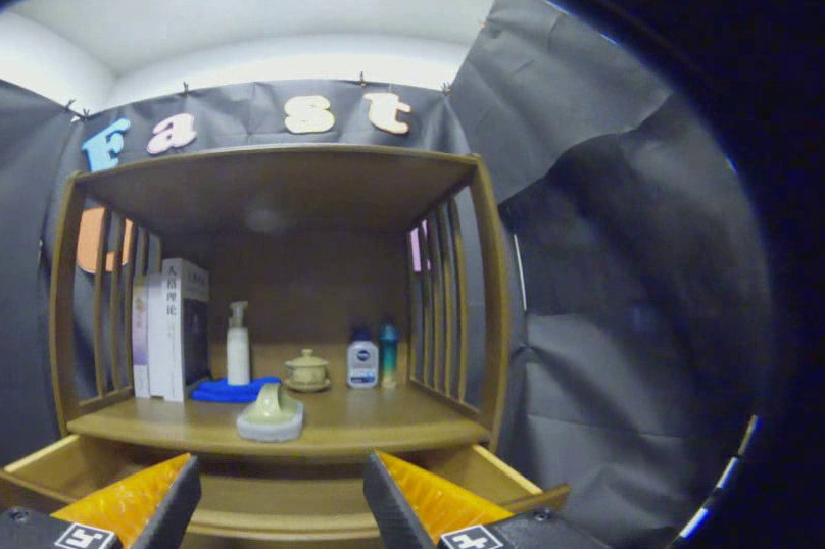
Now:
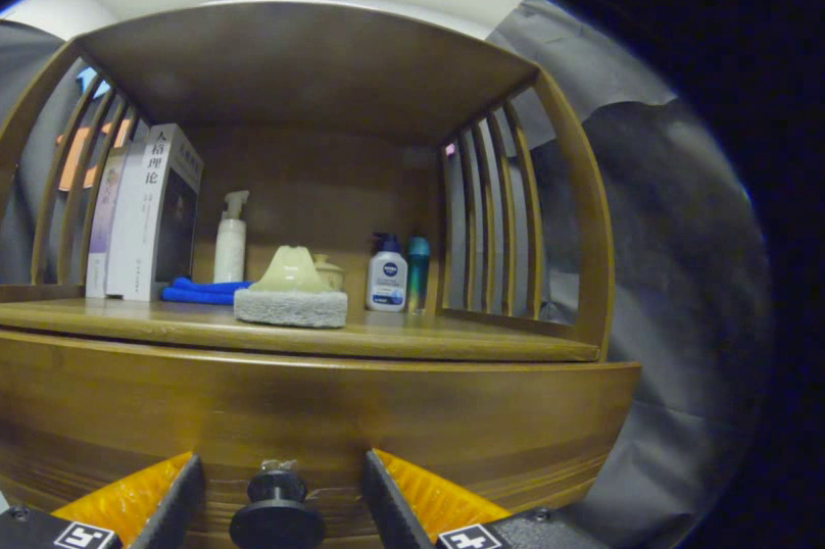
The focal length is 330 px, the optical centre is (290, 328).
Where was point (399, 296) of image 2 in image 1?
[372, 375]
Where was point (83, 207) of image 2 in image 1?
[122, 321]
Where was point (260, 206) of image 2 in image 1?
[259, 304]
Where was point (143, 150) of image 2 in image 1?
[160, 284]
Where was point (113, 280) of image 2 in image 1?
[155, 385]
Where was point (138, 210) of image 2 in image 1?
[165, 336]
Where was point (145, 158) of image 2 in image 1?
[163, 292]
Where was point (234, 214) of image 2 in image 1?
[238, 322]
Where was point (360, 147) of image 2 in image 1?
[335, 245]
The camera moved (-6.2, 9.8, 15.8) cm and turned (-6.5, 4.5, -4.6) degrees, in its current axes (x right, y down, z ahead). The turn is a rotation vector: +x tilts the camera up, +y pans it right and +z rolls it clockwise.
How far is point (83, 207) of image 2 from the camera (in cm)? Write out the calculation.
Same point in image 1: (122, 321)
Lens distortion: too large to triangulate
Estimated depth ≈ 33.6 cm
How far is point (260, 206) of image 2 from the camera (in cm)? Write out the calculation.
Same point in image 1: (259, 304)
Lens distortion: too large to triangulate
Estimated depth ≈ 49.5 cm
